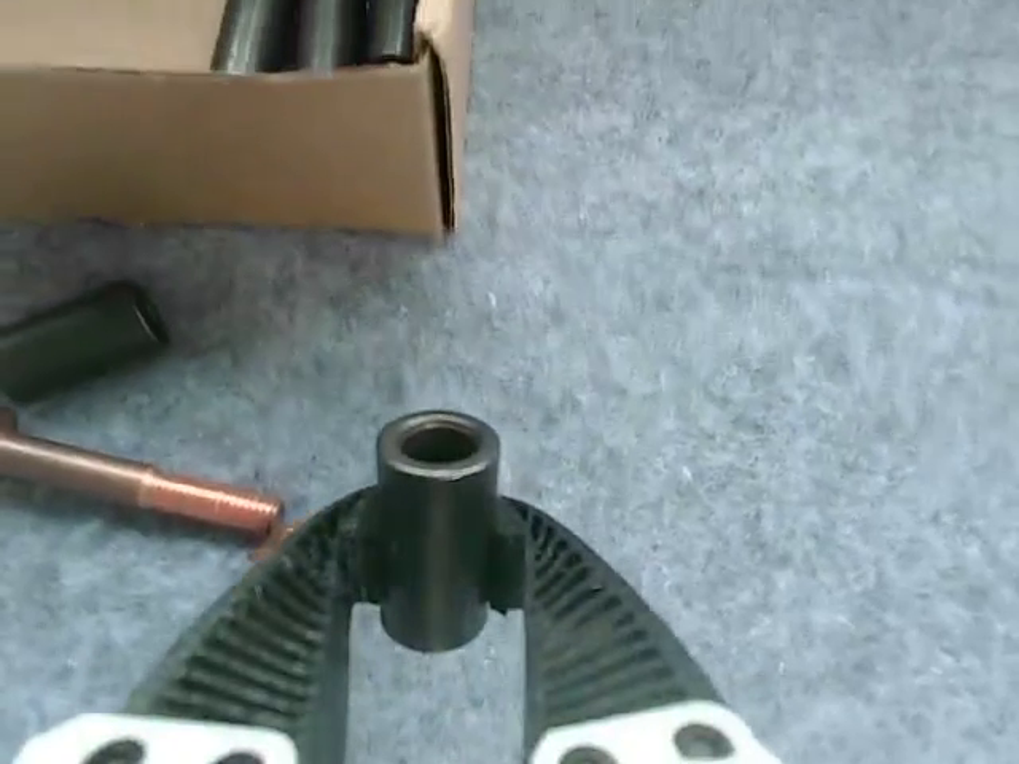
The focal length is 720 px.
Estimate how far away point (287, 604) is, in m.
0.094
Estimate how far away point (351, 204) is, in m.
0.171
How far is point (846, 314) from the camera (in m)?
0.186
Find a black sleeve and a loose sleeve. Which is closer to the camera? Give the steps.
Black sleeve: pixel (437, 479), depth ≈ 10.1 cm
Loose sleeve: pixel (70, 338), depth ≈ 16.3 cm
Depths: 10.1 < 16.3
Closer: black sleeve
